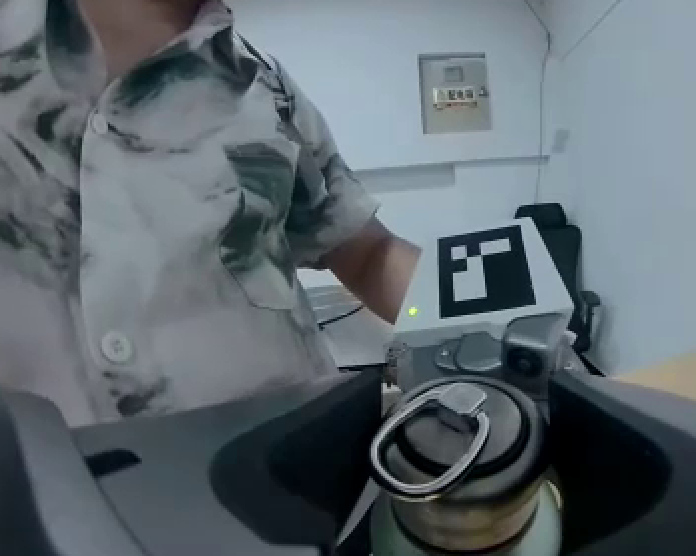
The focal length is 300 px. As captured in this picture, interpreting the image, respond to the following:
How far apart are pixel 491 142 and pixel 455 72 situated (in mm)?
558

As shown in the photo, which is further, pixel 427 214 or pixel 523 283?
pixel 427 214

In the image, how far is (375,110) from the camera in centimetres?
189.2

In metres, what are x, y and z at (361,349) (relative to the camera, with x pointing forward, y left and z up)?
(2.495, -0.097, -0.576)

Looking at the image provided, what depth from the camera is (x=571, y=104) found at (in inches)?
50.89

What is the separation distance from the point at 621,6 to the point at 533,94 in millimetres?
899

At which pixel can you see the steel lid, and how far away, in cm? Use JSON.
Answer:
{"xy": [451, 449], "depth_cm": 7.3}

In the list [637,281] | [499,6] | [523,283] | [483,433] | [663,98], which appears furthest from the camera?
[499,6]

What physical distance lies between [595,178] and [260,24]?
2633mm

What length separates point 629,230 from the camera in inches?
38.78

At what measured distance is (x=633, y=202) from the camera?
3.029 feet

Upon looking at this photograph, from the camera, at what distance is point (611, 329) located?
124.7 centimetres

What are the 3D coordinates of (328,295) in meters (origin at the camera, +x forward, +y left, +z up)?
(2.310, 0.146, -0.130)

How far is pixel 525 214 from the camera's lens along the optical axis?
1.70 meters

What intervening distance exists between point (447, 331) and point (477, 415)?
0.265 feet

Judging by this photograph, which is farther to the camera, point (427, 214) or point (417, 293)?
point (427, 214)

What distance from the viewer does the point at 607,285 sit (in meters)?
1.24

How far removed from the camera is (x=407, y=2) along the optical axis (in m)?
1.63
